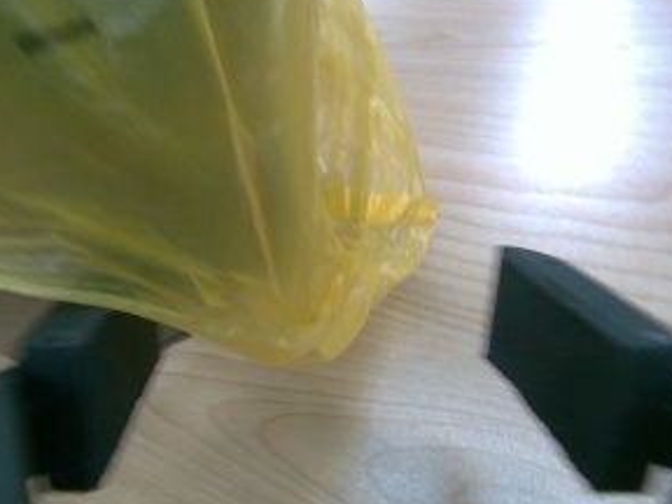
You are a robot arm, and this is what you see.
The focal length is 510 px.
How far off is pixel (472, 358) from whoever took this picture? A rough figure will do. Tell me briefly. Looking through the camera, pixel (472, 358) is about 15 centimeters away.
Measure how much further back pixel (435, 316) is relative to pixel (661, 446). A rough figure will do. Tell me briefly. Along the optical axis, pixel (435, 316) is offset behind pixel (661, 446) by 9 centimeters.
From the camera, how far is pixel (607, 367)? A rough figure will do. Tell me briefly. Measured from the camera, pixel (607, 367) is 7 centimeters away.
